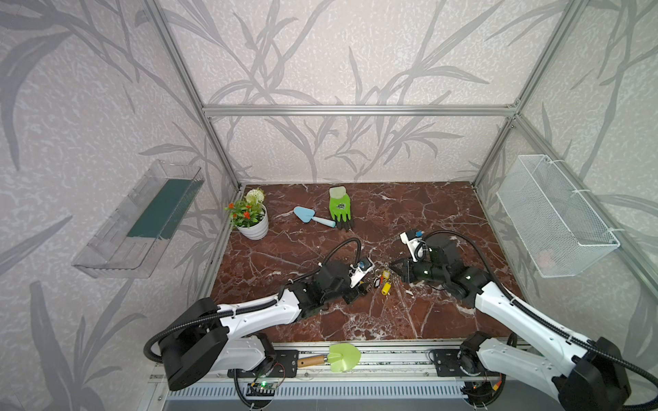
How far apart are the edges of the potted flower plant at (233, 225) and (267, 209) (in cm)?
13.9
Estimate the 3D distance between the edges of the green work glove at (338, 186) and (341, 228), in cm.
22.6
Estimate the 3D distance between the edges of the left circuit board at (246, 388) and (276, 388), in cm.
8.2
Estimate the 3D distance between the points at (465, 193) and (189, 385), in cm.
119.0
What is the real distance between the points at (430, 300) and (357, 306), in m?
0.255
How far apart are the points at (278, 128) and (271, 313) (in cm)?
76.3
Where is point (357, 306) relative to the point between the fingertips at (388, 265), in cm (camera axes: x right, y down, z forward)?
-9.2, 15.7, 7.8
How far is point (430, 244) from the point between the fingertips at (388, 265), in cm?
19.8
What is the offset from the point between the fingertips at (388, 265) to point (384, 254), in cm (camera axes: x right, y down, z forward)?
1.9, 0.4, 20.7
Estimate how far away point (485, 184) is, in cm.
121.0
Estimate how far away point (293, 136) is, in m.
1.068
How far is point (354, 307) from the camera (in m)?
0.862
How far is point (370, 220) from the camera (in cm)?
109.4
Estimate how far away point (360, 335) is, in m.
0.807
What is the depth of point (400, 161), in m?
1.183
